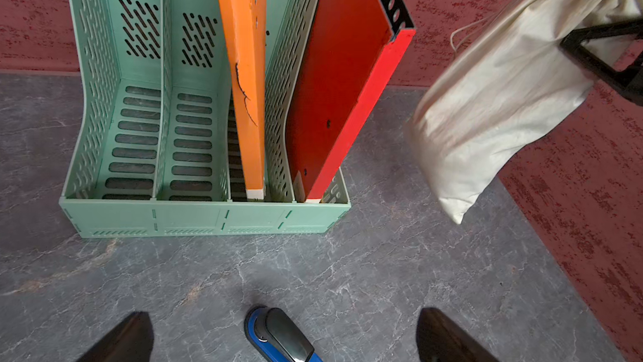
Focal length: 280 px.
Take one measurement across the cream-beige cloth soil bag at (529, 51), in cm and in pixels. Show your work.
Physical span ~ 11.6 cm
Edge pixels: (494, 19), (582, 101)
Span in the image = sqrt((582 - 494)**2 + (101 - 19)**2) = 120 px
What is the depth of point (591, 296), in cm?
58.6
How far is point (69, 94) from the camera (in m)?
0.424
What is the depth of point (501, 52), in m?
0.297
